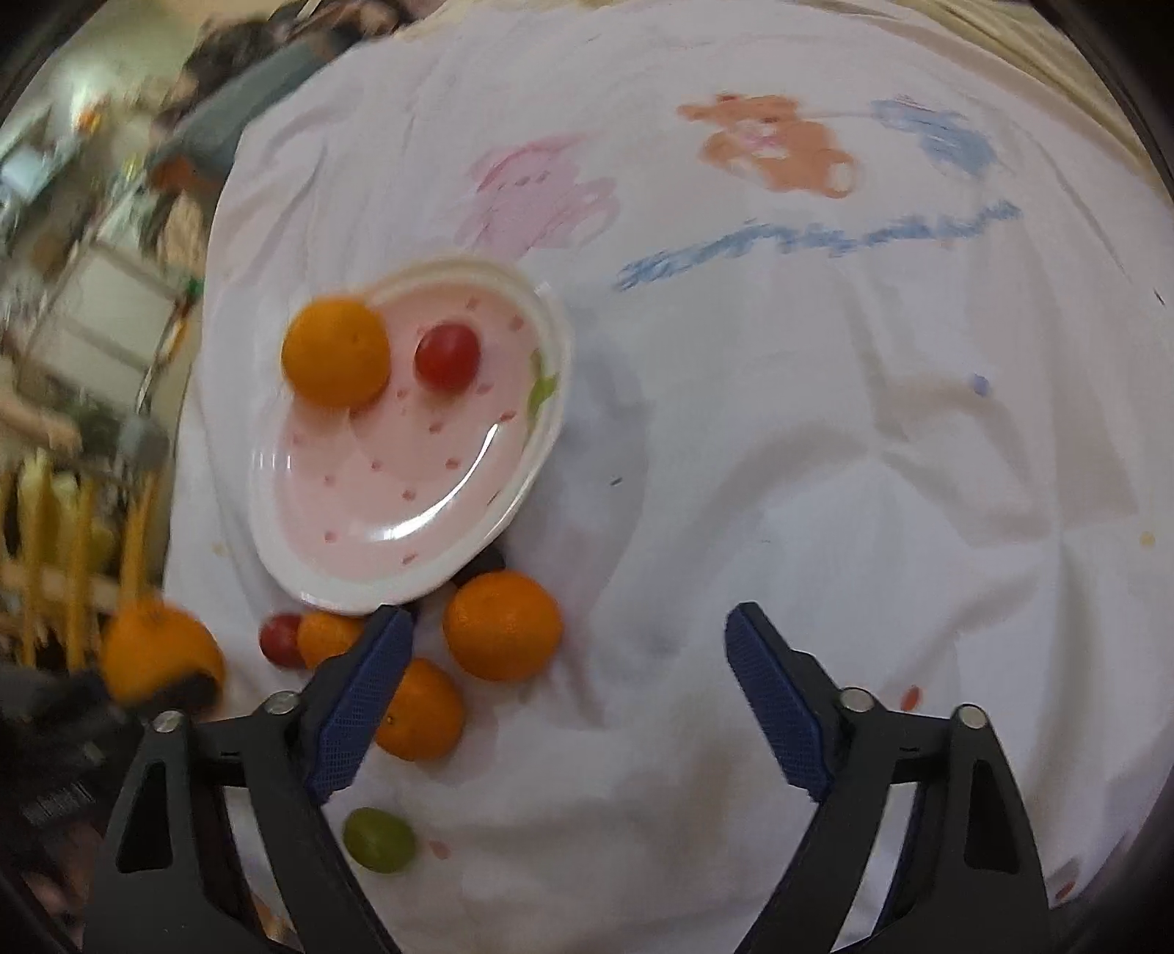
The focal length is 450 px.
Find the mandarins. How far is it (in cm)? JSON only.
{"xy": [503, 624], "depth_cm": 15.1}
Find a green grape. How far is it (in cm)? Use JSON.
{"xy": [380, 839], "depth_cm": 13.6}
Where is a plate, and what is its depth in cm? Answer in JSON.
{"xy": [353, 588], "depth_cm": 17.8}
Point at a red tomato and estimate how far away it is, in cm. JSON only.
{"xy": [281, 639], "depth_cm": 18.1}
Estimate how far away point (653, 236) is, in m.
0.208
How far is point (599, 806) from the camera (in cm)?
12.9
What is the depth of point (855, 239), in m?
0.175
